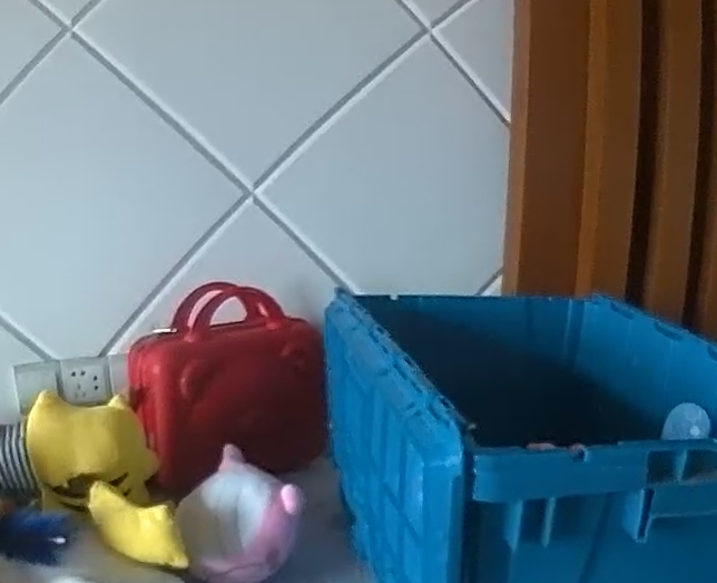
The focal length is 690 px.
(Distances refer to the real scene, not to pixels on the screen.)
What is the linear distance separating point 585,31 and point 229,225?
70.1 centimetres

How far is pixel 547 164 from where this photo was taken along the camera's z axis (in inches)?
45.06

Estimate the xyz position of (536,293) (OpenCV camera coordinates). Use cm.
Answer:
(30.7, -0.4, 117.8)

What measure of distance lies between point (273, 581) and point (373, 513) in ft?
0.789

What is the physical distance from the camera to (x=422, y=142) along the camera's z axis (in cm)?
119.9

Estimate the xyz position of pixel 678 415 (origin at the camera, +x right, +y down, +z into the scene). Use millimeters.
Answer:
(356, 121, 700)

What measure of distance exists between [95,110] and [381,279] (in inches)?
22.49

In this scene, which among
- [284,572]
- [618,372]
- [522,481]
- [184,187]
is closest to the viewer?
[522,481]

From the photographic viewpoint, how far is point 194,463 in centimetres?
94.1

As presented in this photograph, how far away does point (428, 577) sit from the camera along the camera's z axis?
0.444 meters

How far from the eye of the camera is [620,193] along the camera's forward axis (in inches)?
45.06

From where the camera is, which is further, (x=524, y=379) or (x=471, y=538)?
(x=524, y=379)

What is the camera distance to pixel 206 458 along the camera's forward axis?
0.950 metres

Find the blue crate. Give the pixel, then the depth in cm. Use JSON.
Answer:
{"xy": [607, 527], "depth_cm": 44.0}

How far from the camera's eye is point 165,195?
1.099 meters

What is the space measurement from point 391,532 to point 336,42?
871 mm

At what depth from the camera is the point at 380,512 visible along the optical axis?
0.574 meters

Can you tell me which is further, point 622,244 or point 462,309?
point 622,244
